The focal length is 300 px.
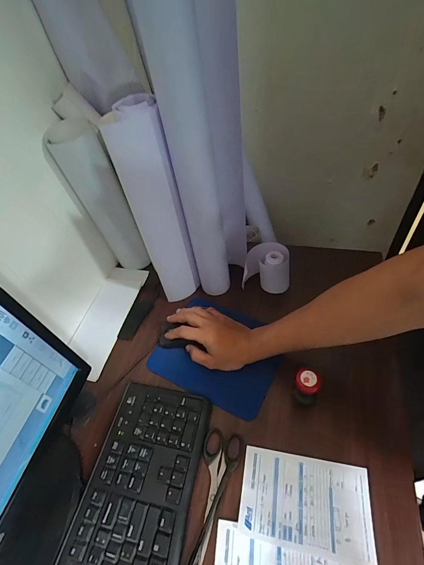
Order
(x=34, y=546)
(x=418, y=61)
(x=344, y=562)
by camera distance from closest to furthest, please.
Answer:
(x=344, y=562), (x=34, y=546), (x=418, y=61)

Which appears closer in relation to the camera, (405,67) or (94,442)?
(94,442)

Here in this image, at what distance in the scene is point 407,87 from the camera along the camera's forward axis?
2.281 ft

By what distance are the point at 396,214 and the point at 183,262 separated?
0.762 m

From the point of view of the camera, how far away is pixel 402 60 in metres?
0.575

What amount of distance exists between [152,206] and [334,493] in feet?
1.601

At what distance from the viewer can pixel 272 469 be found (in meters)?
0.422

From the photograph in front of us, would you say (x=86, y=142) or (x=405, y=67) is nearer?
(x=86, y=142)

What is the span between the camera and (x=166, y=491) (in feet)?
1.339

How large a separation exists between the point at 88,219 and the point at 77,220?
22mm

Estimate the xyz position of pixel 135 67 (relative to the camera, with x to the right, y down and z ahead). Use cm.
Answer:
(-13.5, -37.9, 52.7)

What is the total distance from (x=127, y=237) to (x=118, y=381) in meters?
0.282

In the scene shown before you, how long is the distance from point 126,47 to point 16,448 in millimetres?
627

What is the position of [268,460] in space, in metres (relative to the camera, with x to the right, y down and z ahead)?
(0.081, 0.255, 0.430)

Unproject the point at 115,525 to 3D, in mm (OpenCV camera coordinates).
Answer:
(-125, 316, 390)

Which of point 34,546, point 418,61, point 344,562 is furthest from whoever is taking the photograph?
point 418,61

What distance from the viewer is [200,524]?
39.1 cm

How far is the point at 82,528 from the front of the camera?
393 mm

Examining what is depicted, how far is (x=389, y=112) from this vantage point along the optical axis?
0.715 metres

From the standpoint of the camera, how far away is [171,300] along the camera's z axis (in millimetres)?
641

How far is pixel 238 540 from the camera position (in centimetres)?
37.9

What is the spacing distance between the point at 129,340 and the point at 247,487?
32.7cm

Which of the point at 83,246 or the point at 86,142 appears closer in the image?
the point at 86,142
